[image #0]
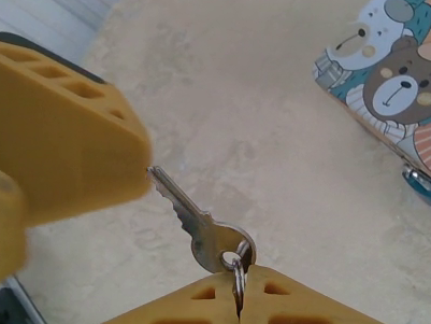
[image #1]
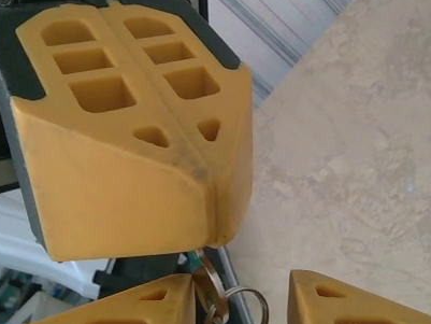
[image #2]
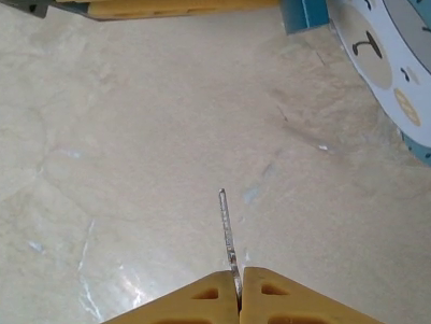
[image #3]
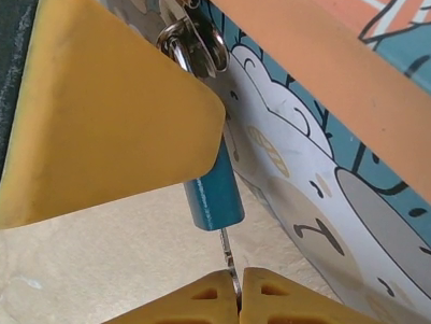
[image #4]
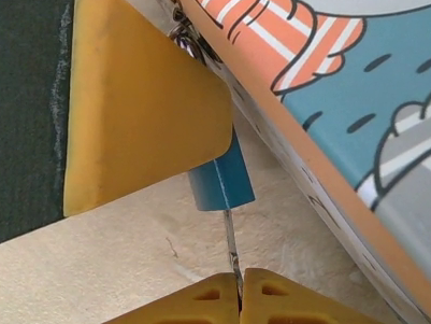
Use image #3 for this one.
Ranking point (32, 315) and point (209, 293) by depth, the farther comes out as point (32, 315).
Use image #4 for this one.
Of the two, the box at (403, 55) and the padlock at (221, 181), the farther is the padlock.
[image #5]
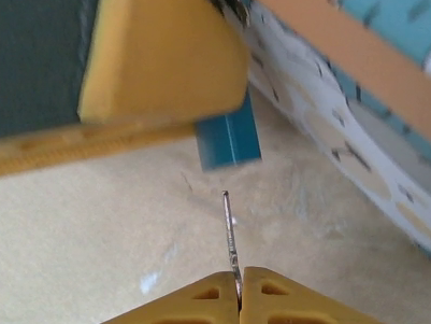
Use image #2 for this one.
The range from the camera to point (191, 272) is seven inches.
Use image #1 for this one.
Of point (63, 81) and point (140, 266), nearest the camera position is point (63, 81).
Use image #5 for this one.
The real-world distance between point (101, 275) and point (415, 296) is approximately four inches.
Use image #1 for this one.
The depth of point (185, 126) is three inches.
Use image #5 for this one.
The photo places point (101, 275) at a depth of six inches.
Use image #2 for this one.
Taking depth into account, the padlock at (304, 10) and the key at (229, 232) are four inches apart.
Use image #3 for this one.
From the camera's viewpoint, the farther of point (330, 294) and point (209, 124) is point (330, 294).
